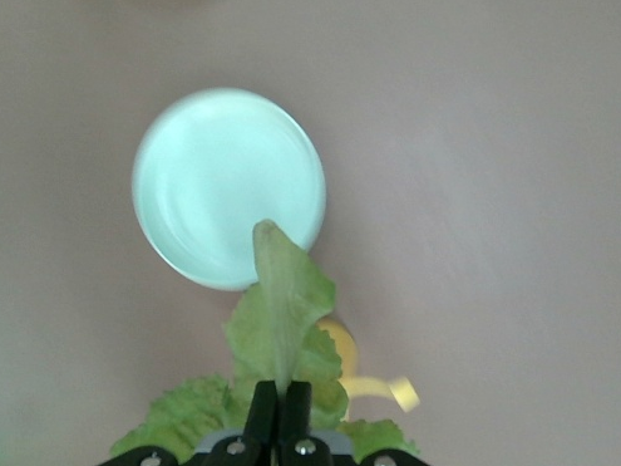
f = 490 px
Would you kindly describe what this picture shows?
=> A black gripper holds a ruffled green leaf near a round, pale dish on a plain greyish surface, with a yellow object partly hidden behind the leaf.
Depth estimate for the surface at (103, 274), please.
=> 55.1 cm
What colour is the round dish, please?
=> The round dish is a pale aqua colour.
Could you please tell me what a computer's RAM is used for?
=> RAM temporarily stores the data and programs that a computer is currently using.
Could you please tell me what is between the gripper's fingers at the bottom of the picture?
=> It is a leafy piece that looks like lettuce.
